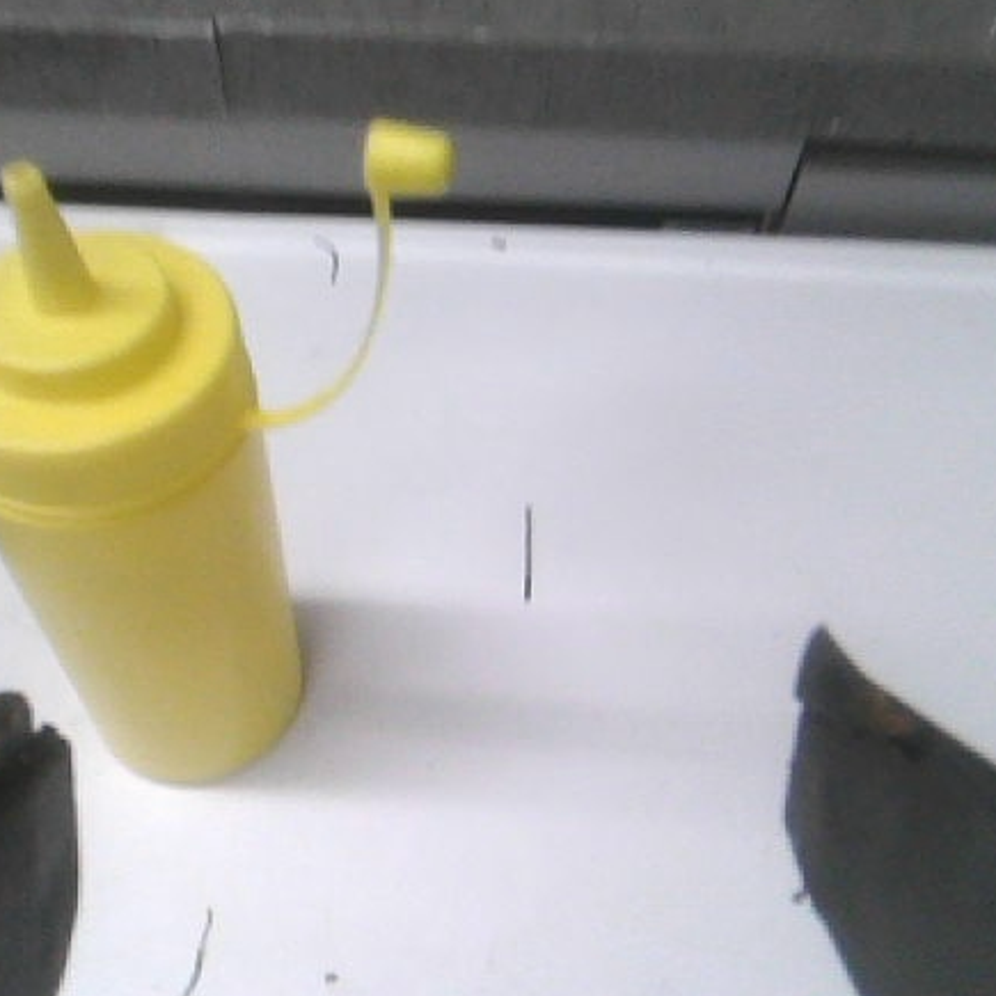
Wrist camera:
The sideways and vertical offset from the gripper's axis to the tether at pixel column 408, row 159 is 0.2 cm left and 5.4 cm up.
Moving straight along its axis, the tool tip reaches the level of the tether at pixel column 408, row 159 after 7.1 cm.
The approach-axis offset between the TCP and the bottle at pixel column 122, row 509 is 9.7 cm.
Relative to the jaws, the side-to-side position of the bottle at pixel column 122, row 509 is 5.6 cm left.
